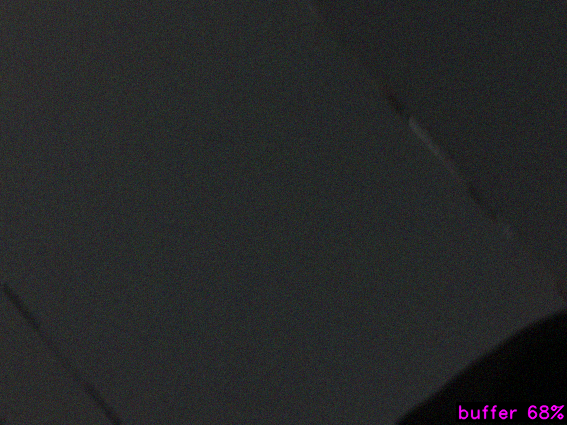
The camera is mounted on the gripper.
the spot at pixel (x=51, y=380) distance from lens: 30.4 inches
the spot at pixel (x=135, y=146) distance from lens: 32.2 inches
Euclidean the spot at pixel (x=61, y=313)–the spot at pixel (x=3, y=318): 2.0 inches
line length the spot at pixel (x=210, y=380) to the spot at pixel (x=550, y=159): 14.6 inches
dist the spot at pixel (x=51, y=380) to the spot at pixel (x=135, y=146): 9.0 inches
